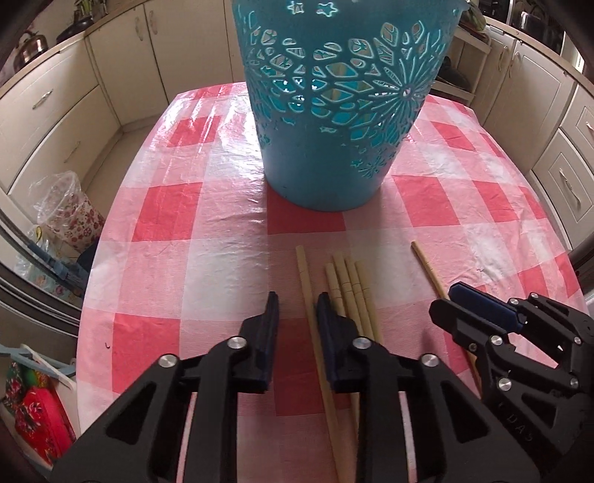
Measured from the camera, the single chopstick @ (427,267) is 140 millimeters away.
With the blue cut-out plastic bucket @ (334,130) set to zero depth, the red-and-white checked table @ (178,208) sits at 64 millimeters.
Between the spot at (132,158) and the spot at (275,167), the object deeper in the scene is the spot at (132,158).
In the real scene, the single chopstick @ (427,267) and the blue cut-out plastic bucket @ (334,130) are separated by 110 millimeters, point to point.
